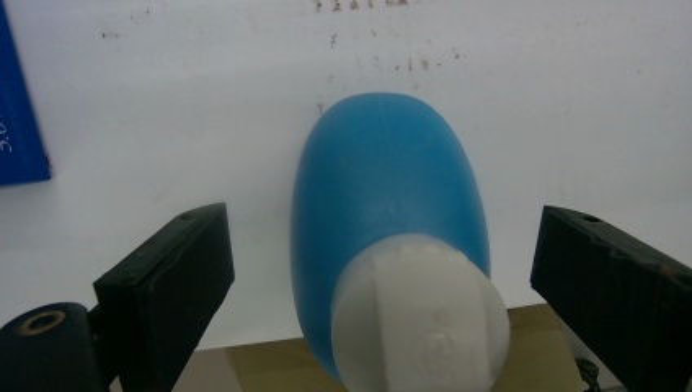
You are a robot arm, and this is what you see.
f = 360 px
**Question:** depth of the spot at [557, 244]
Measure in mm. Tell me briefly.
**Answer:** Roughly 87 millimetres from the viewpoint.

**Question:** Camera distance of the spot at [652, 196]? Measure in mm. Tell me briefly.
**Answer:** Around 264 millimetres.

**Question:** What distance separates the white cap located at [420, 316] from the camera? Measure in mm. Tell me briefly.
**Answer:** 58 millimetres or so.

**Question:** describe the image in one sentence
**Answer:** A rounded plastic container sits on a pale, speckled surface between two black gripper fingers, seen from above.

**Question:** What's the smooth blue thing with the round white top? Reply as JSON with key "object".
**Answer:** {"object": "bottle"}

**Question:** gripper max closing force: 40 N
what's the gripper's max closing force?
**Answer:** The gripper's max closing force is 40 N.

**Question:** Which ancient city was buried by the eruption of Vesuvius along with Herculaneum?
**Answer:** Pompeii

